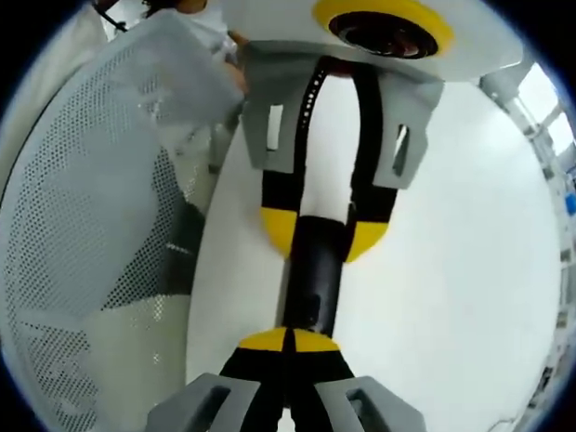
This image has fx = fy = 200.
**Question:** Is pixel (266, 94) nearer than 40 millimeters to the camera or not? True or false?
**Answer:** false

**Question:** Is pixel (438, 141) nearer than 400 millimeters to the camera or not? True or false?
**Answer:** true

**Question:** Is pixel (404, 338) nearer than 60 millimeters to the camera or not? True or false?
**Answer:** false

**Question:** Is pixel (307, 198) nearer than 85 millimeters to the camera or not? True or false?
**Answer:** false

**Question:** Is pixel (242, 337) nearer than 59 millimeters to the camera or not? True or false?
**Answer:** false

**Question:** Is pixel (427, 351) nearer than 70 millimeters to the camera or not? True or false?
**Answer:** false

